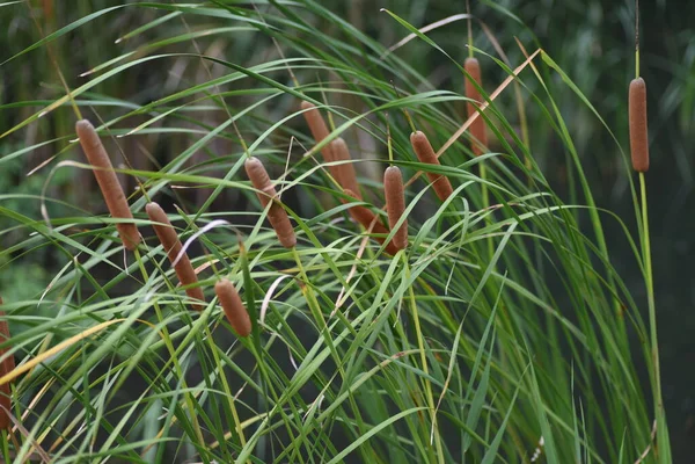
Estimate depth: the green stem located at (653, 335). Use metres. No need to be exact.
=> Its depth is about 1.7 meters.
